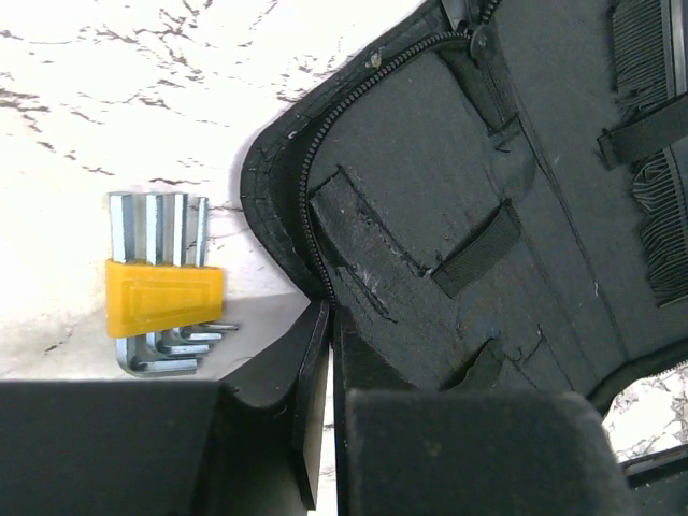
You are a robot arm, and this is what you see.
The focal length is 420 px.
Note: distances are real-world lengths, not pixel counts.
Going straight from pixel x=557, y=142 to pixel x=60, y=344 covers 19.2 centimetres.
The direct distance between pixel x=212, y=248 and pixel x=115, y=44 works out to 6.2 centimetres.
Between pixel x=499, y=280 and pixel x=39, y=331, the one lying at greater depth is pixel x=499, y=280.
